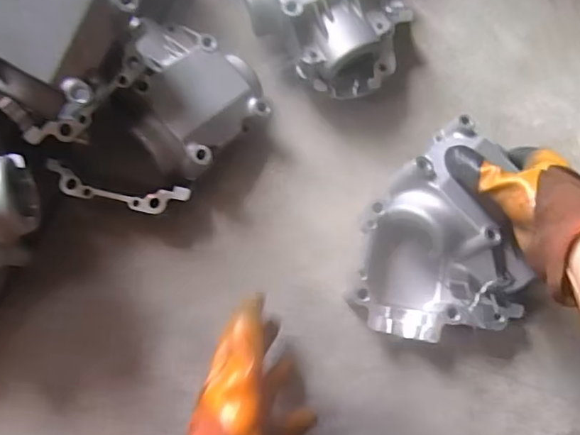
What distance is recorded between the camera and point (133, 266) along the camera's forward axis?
19.83 inches

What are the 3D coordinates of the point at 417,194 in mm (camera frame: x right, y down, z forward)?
(105, -19, 467)

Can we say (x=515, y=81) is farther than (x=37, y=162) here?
Yes

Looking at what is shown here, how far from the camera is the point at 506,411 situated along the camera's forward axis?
527mm

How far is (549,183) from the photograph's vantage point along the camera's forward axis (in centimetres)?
42.5

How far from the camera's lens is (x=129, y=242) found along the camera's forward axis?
19.82 inches

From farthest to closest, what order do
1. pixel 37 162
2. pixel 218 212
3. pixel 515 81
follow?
pixel 515 81
pixel 218 212
pixel 37 162

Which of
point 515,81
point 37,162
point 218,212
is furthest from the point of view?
point 515,81

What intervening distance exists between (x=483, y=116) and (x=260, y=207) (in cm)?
24.9

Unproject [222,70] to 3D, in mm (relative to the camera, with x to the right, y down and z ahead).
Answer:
(-64, -138, 500)

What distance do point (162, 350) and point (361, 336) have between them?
190mm

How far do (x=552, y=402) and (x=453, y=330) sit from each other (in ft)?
0.408

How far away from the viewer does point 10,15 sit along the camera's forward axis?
1.251 feet

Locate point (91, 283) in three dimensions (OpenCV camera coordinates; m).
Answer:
(-0.190, 0.063, 0.493)

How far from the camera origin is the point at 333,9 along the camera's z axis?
49.4 cm

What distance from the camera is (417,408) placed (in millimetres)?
502

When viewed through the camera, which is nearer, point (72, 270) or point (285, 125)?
point (72, 270)

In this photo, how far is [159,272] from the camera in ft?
1.666

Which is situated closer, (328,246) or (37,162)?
(37,162)

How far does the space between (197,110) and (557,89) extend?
374 mm

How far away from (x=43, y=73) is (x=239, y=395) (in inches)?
11.09

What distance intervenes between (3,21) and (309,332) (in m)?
0.371

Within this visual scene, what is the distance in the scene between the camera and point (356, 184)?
0.546 metres
